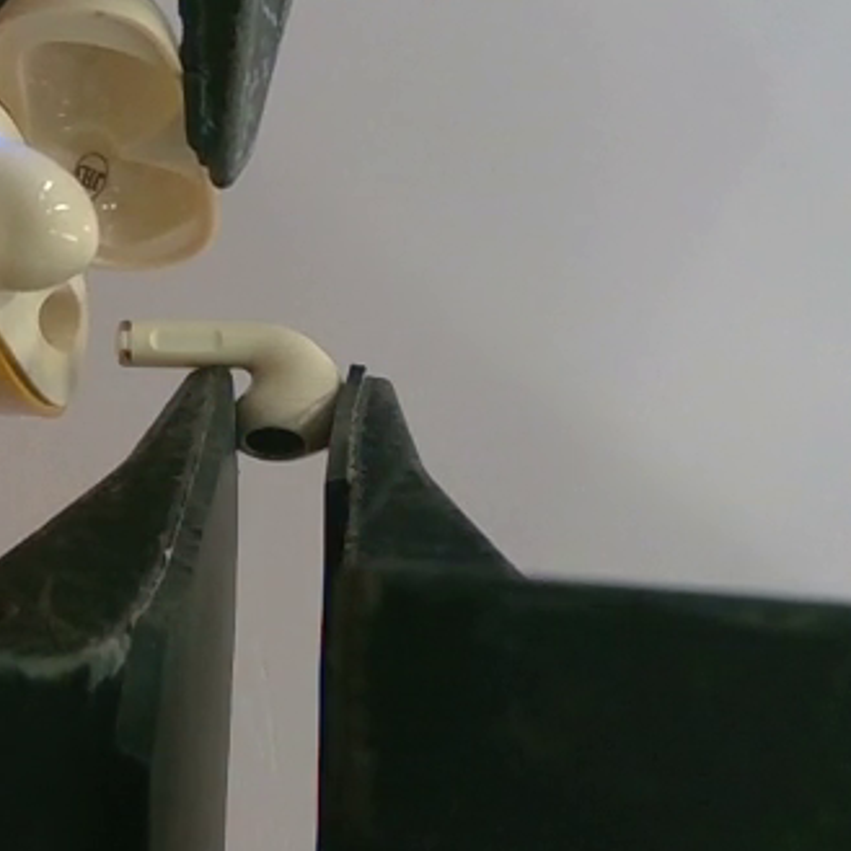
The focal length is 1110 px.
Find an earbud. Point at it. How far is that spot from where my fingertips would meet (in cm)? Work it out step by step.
Where the fingertips would meet: pixel (270, 405), depth: about 14.9 cm
Earbud: pixel (40, 218), depth: about 11.6 cm
Ahead = object depth - fingertip depth = 11.6 - 14.9 = -3.3 cm
Right of the fingertips: about -2.3 cm
Down from the fingertips: about -2.3 cm
Total distance = sqrt(ahead^2 + right^2 + down^2) = sqrt((-3.3)^2 + (-2.3)^2 + (-2.3)^2) = 4.6 cm
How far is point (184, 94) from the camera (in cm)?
12.4
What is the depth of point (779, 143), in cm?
56.7
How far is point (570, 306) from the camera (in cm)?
56.1
